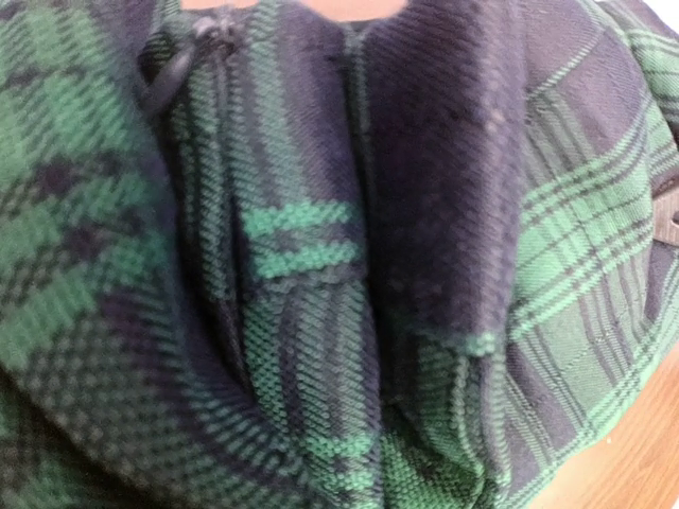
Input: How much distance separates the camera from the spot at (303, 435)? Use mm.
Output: 53 millimeters.
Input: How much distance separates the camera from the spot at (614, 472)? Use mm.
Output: 195 millimeters.
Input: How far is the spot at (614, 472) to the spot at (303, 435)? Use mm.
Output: 294 millimeters.
